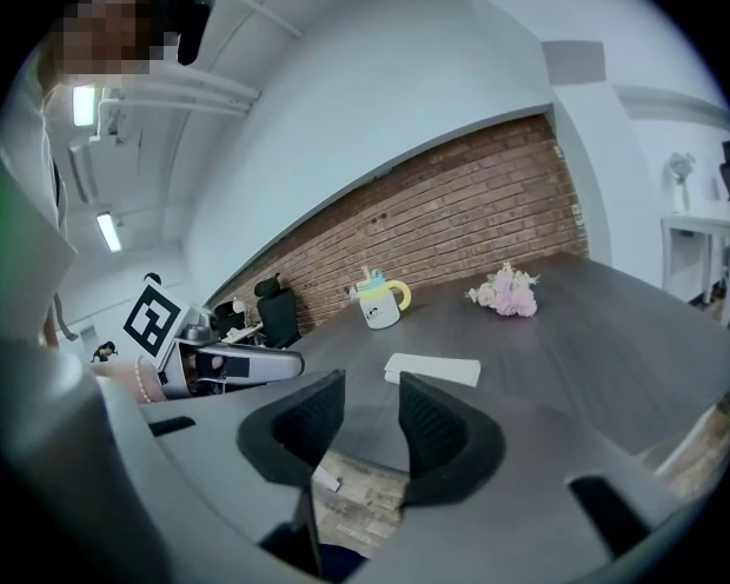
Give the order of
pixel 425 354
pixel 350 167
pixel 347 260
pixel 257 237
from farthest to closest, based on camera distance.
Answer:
pixel 257 237 > pixel 347 260 > pixel 350 167 > pixel 425 354

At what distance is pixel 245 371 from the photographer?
0.15m

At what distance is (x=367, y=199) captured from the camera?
1.00 m

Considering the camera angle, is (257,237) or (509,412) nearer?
(509,412)

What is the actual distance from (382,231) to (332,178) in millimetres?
436

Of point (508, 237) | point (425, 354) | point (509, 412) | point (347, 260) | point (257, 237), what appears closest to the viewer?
point (509, 412)

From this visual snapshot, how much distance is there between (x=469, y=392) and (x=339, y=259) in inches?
48.09

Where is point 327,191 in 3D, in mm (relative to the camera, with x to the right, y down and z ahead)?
(-225, -607, 974)

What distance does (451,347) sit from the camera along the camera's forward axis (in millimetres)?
346

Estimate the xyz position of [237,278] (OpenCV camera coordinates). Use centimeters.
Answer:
(-172.1, -17.5, 209.6)

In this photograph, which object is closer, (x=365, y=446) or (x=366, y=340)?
(x=365, y=446)

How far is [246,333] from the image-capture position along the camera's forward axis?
165.5 cm

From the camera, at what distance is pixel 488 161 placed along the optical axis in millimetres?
650

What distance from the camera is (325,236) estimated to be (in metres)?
1.23

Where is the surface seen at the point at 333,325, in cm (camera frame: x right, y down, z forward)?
(-14.7, 15.9, 82.3)

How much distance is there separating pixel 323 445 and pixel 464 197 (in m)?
1.04

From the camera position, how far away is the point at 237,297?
2.27m

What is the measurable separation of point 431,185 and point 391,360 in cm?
90.4

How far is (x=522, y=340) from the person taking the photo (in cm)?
26.1

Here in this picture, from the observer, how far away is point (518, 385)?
0.19m

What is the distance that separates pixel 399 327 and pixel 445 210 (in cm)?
69.2

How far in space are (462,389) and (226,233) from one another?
2409mm

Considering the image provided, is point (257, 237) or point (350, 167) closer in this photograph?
point (350, 167)
